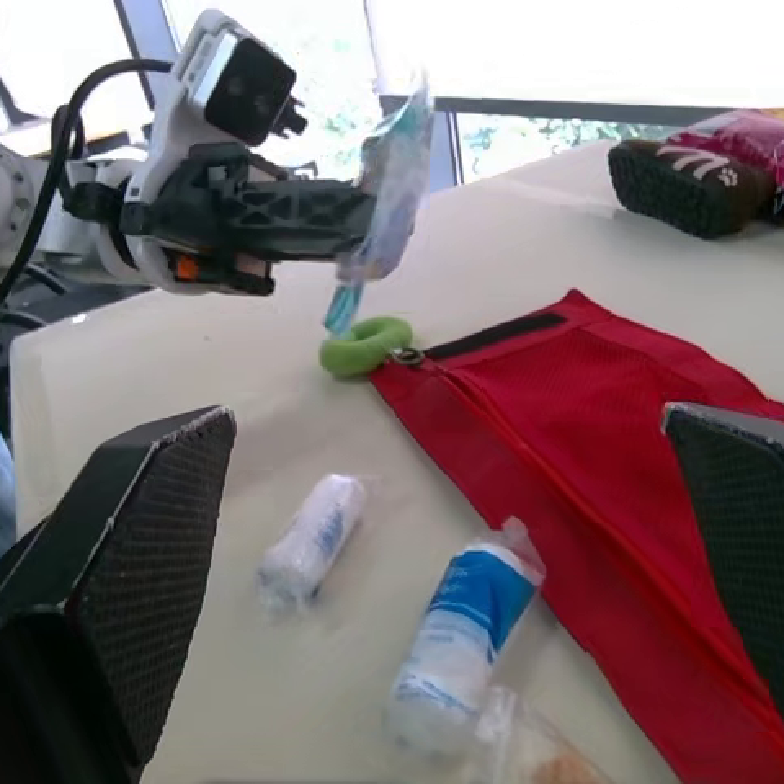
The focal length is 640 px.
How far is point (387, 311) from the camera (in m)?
0.53
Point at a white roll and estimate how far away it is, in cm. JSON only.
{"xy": [296, 564], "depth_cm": 29.9}
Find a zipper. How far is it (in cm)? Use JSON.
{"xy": [472, 399], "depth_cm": 38.2}
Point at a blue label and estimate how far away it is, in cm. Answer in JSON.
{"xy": [481, 588], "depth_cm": 25.4}
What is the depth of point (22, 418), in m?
0.51
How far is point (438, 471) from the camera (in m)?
0.36
